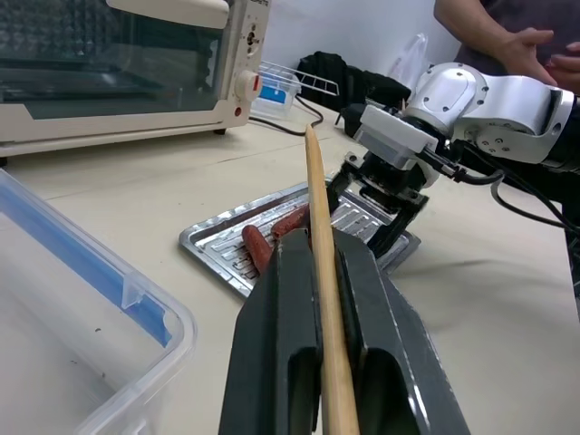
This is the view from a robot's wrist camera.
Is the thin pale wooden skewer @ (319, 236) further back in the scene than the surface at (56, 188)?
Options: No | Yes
No
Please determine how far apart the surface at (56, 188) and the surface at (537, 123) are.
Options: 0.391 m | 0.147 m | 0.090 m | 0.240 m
0.391 m
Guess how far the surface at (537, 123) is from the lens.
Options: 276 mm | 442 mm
276 mm
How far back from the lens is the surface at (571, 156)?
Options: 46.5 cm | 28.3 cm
28.3 cm
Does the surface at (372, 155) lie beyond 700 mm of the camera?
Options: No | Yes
No
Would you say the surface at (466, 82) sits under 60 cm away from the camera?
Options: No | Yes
Yes
